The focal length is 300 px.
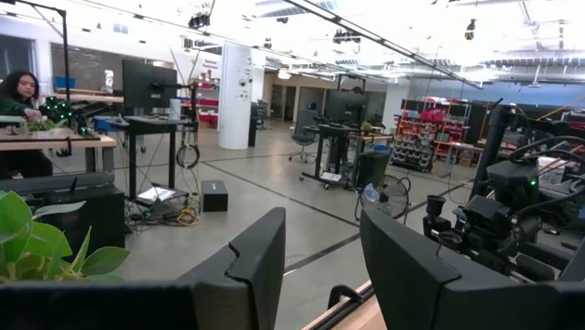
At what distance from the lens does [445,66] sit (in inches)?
197.88

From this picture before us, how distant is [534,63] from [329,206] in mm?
4252

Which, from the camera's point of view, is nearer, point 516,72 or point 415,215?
point 415,215

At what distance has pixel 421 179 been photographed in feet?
15.85

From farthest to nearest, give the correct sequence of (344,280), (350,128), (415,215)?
(350,128)
(415,215)
(344,280)

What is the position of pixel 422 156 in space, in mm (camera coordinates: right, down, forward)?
(2256, -146, 5180)

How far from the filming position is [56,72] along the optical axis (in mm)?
4186

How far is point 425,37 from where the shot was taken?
4880 mm

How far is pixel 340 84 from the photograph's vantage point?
211.74 inches

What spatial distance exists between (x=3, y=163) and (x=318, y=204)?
2.81 meters

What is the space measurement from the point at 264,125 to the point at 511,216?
563.8 cm

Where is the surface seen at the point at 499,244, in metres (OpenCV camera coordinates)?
(0.293, 0.112, 0.417)

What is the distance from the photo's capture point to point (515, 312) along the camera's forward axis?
0.132 ft

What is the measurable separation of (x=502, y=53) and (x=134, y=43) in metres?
5.87

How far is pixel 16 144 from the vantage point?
5.894ft

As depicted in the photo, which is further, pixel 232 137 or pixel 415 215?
pixel 232 137

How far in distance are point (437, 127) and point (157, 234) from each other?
4.53 meters

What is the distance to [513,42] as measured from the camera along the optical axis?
469.1 centimetres

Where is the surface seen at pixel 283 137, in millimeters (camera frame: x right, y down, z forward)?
(-179, -581, 6292)

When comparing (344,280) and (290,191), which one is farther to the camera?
(290,191)

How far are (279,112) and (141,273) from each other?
4256 mm

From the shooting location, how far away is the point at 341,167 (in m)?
4.53

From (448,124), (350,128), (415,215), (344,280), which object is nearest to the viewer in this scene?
(344,280)
